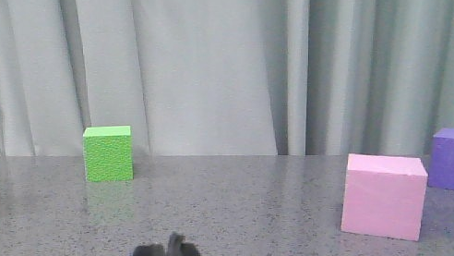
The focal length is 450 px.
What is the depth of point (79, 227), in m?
0.444
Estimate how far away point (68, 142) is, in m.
0.713
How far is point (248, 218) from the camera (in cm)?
45.5
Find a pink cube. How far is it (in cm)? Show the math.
Position in the image: (386, 187)
Opposite edges: (380, 235), (388, 156)
Apparent size = sqrt((388 - 380)**2 + (235 - 156)**2) = 79 px
Actual size ~ 7.4 cm
Distance from the camera = focal length * actual size / apparent size = 450 * 7.4 / 79 = 42.2 cm
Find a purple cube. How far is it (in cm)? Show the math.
Position in the image: (443, 171)
Opposite edges: (443, 128), (443, 188)
Apparent size = 188 - 128 = 60 px
Actual size ~ 7.1 cm
Distance from the camera = focal length * actual size / apparent size = 450 * 7.1 / 60 = 53.2 cm
